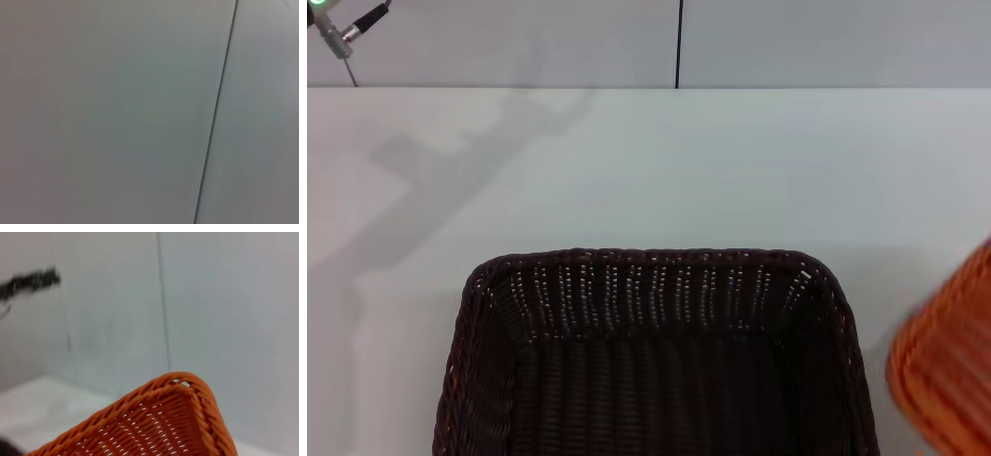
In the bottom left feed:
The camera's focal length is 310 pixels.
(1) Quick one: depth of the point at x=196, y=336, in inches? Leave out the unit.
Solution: 23.9
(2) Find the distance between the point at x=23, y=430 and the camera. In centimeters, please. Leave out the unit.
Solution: 78.5
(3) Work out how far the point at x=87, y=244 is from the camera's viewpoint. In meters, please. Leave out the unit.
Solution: 0.740
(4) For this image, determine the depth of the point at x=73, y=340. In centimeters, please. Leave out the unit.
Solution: 91.2
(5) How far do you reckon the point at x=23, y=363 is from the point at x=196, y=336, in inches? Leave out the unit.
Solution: 32.4
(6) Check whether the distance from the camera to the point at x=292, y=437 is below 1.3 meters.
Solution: Yep.
